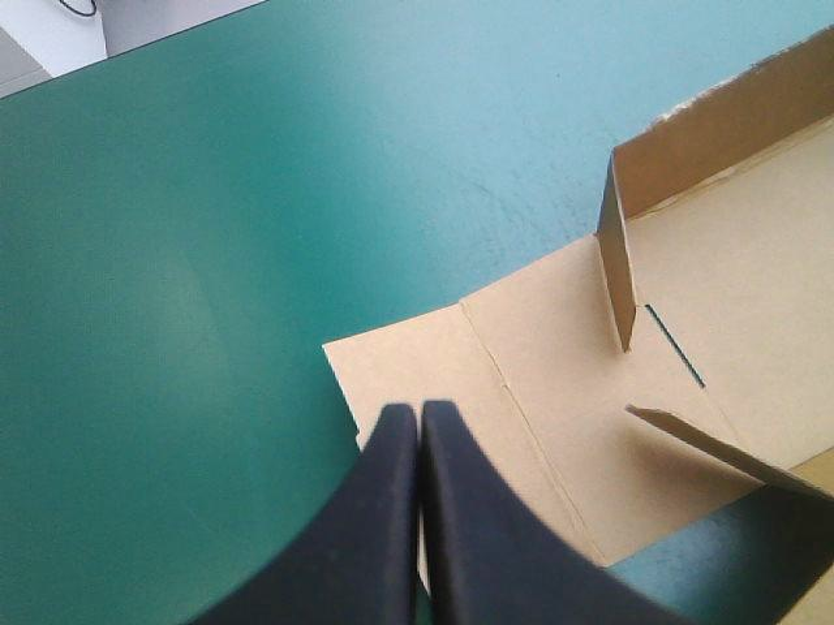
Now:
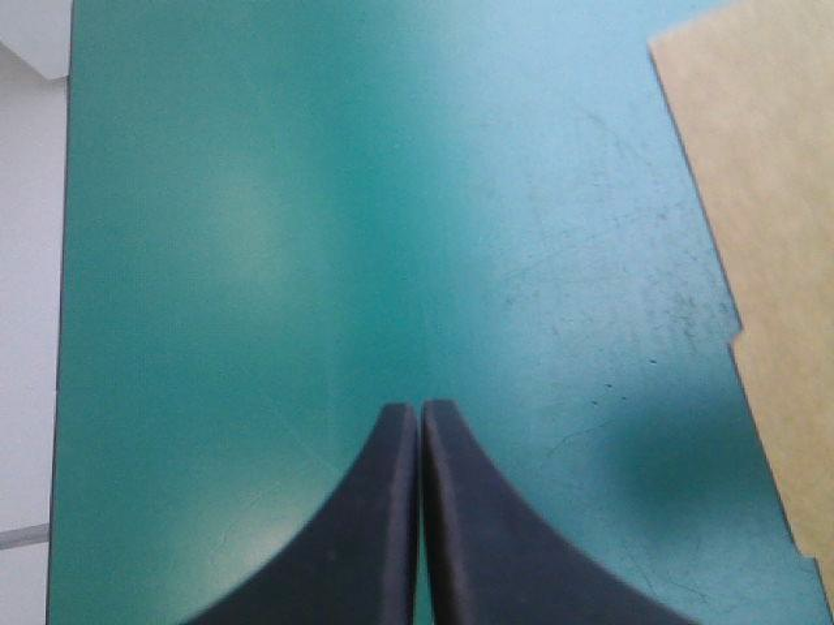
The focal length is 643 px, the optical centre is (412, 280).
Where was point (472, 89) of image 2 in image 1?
[366, 173]
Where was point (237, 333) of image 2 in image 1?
[156, 445]
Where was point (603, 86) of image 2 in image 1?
[487, 158]
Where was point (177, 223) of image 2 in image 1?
[88, 339]
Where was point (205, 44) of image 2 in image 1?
[105, 160]
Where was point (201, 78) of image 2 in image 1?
[104, 193]
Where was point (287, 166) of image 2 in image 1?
[194, 268]
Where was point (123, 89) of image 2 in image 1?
[26, 212]
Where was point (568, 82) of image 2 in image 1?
[454, 158]
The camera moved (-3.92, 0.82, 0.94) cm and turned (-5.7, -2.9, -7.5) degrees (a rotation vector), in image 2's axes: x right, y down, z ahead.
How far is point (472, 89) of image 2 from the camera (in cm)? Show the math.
Same point in image 1: (366, 173)
Lens distortion: small
Without the rotation = (366, 173) rotated by (5.7, 2.9, 7.5) degrees = (417, 103)
Shift in x = 417 - 472 = -55 px
Pixels from centre = 417 - 412 = 5 px
Depth = (focal length × move right - pixels from centre × move ahead) / shift = (643 × (-3.92) - 5 × 0.94) / (-55) = (-2520.56 - 4.7) / (-55) = -2525.26 / (-55) = 45.9 cm
